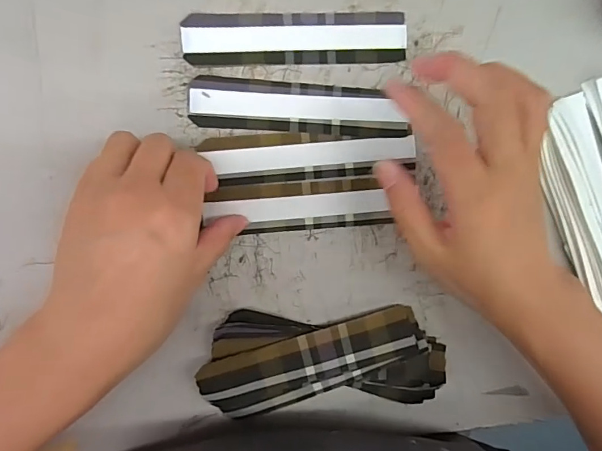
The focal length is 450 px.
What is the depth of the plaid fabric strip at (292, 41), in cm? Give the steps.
Endpoints: (180, 40), (406, 37)
Real size: about 14.5 cm
Size in pixels = sqrt((406 - 180)^2 + (40 - 37)^2) = 226 px
Distance = focal length * real size / size in pixels = 450 * 14.5 / 226 = 28.9 cm
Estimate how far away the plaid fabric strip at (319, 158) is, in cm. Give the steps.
Endpoints: (210, 162), (415, 145)
Real size: about 13.5 cm
Size in pixels = sqrt((415 - 210)^2 + (162 - 145)^2) = 206 px
Distance = focal length * real size / size in pixels = 450 * 13.5 / 206 = 29.5 cm
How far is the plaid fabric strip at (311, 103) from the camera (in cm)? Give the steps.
Endpoints: (187, 100), (401, 114)
Real size: about 13.8 cm
Size in pixels = sqrt((401 - 187)^2 + (114 - 100)^2) = 214 px
Distance = focal length * real size / size in pixels = 450 * 13.8 / 214 = 29.0 cm
